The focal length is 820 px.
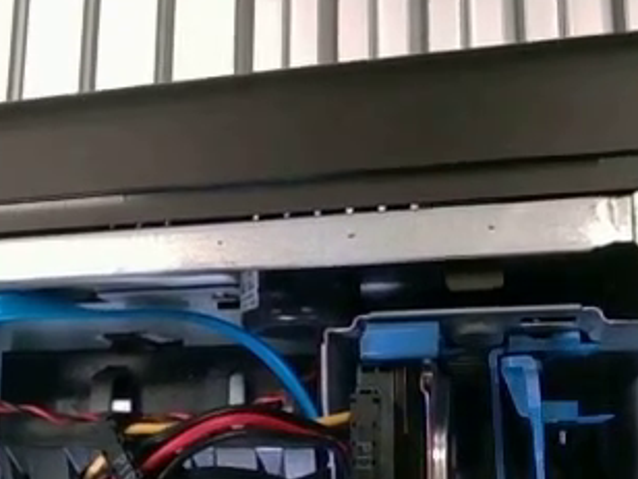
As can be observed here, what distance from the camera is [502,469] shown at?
7.69 inches

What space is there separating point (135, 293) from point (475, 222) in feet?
0.28

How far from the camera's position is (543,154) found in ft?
0.53

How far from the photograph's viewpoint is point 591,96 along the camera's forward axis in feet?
0.54

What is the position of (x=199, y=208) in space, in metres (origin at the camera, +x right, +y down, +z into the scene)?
(-0.026, -0.006, 0.177)

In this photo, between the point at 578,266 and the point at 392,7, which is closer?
the point at 578,266

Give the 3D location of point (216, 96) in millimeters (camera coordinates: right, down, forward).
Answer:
(-23, -31, 183)

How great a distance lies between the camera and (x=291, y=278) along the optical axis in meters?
0.19

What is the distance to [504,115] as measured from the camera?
0.546 ft

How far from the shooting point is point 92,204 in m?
0.18

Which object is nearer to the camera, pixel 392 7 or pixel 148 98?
pixel 148 98

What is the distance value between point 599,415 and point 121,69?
0.30 m

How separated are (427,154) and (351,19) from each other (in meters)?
0.24

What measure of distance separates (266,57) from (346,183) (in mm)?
237

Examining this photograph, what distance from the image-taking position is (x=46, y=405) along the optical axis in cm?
25.0

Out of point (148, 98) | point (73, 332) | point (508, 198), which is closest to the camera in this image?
point (508, 198)

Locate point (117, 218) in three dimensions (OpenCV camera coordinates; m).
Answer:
(-0.045, -0.004, 0.181)

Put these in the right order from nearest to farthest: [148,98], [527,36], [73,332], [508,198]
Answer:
1. [508,198]
2. [148,98]
3. [73,332]
4. [527,36]

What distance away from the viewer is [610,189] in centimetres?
15.9

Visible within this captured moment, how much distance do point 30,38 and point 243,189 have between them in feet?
0.98

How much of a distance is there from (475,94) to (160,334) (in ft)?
0.38

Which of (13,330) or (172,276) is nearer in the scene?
(172,276)

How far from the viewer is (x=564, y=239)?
158mm
